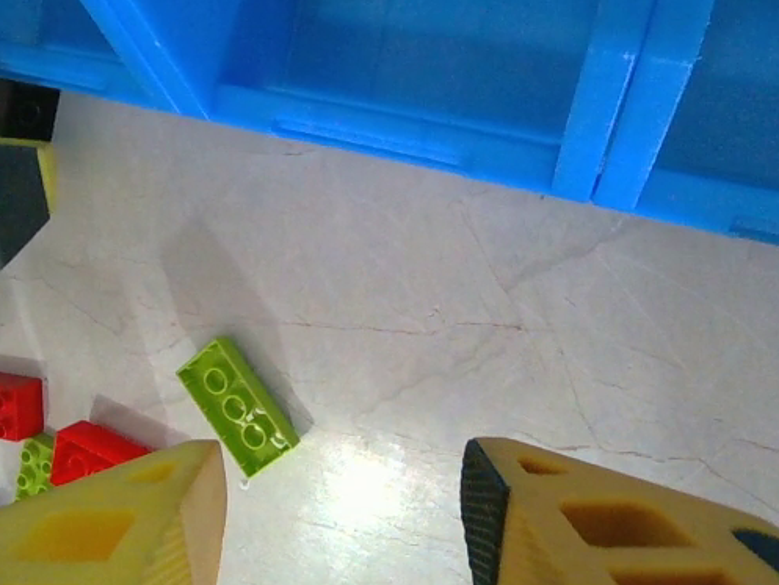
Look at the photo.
Spatially speaking, is the gripper on the right-hand side of the green brick at 237,405? Format: JSON
=> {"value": true}
The black brick at 18,109 is the destination. Which way should the green brick at 237,405 be pushed: left or right? Format: JSON
=> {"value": "left"}
If the green brick at 237,405 is your reference, is the black brick at 18,109 up or down in this image? Format: JSON
=> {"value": "up"}
